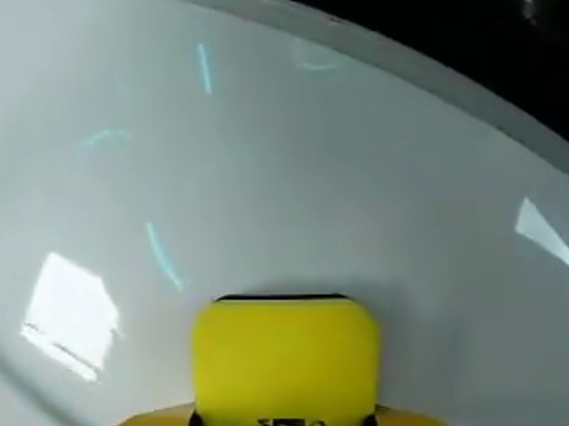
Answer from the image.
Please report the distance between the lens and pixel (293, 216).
12.6 cm.
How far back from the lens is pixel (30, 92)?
13.3 cm.
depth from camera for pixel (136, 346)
11.8 cm.
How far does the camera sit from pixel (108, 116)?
13.2 cm.
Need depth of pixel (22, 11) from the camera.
14.2 cm.
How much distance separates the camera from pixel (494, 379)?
11.7 cm.
